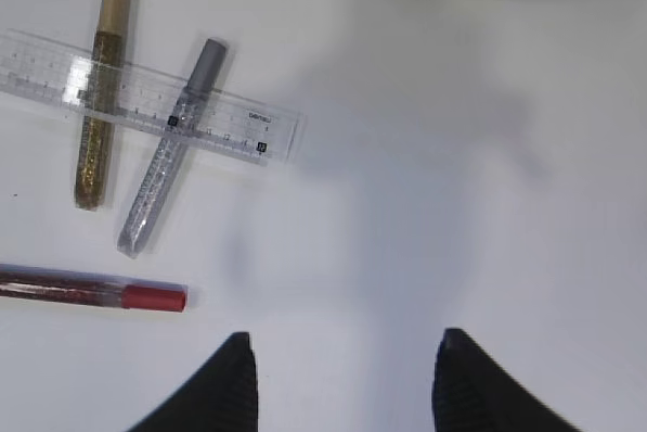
If a horizontal line sweeps up the photo from its bottom edge, which would it touch first, the red glitter glue tube at pixel (25, 283) or the silver glitter glue tube at pixel (191, 104)? the red glitter glue tube
Discarding the one that sits lower in the picture, which of the gold glitter glue tube at pixel (110, 39) or the silver glitter glue tube at pixel (191, 104) is kept? the gold glitter glue tube
From which side should air be blown at the red glitter glue tube at pixel (25, 283) to move it away from the photo's middle, left or right? right
When the red glitter glue tube at pixel (25, 283) is pulled away from the silver glitter glue tube at pixel (191, 104), which side of the red glitter glue tube at pixel (25, 283) goes last, left or right? right
